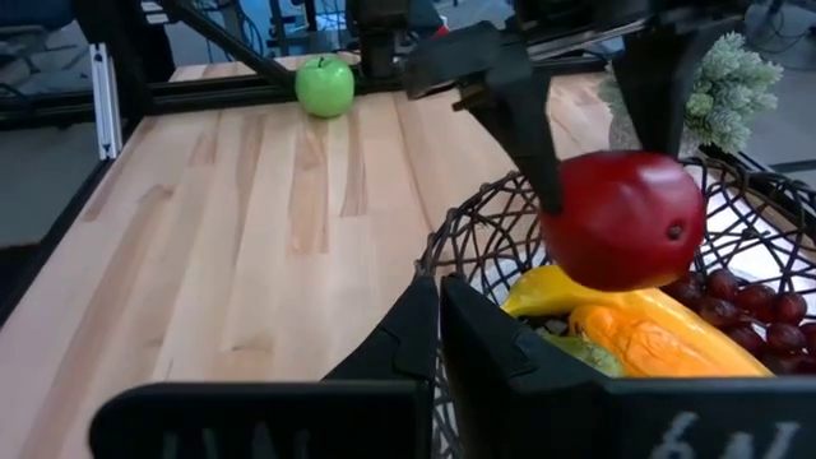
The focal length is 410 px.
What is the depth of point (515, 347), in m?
0.066
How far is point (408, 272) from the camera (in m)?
0.374
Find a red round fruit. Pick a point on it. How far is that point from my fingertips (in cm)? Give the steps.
Where the fingertips would meet: at (445, 296), depth: about 10.9 cm
Red round fruit: at (621, 235), depth: about 19.9 cm
Ahead = object depth - fingertip depth = 19.9 - 10.9 = 9.0 cm
Right of the fingertips: about 9.4 cm
Down from the fingertips: about -1.4 cm
Straight-line distance = sqrt(ahead^2 + right^2 + down^2) = sqrt(9.0^2 + 9.4^2 + (-1.4)^2) = 13.1 cm
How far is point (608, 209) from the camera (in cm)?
20.1
